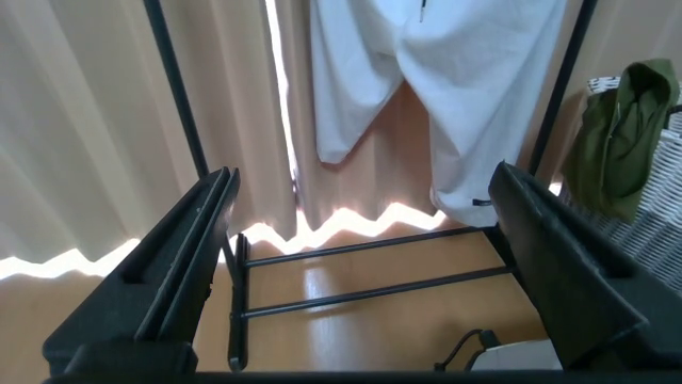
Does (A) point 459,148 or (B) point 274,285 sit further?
(B) point 274,285

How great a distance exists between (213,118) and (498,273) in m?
0.83

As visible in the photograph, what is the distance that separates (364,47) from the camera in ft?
2.16

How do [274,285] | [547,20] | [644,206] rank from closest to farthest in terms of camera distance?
[547,20]
[644,206]
[274,285]

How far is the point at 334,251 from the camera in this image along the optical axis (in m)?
1.02

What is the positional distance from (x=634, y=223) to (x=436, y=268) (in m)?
0.45

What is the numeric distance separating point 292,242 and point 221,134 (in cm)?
38.9

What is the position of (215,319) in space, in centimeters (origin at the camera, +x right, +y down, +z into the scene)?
(-31.4, 33.2, 90.4)

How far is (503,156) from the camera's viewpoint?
2.087 feet

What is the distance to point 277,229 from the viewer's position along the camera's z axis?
1.04m

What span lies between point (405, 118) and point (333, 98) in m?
0.20

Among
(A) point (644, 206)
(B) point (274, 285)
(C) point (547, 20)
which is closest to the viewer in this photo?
(C) point (547, 20)

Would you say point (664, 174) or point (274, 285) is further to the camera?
point (274, 285)

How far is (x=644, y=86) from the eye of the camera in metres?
0.60

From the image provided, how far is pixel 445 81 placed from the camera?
56.1 centimetres

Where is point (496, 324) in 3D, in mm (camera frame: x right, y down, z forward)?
(381, 318, 827)

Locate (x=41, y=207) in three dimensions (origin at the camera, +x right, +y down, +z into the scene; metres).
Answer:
(-0.765, 0.041, 0.898)

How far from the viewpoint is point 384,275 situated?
37.51 inches

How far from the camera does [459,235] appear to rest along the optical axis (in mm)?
1050

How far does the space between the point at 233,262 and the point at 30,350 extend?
1.808ft

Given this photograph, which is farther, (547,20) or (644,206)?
(644,206)

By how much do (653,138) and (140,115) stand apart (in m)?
1.00

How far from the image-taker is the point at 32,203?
0.89 metres
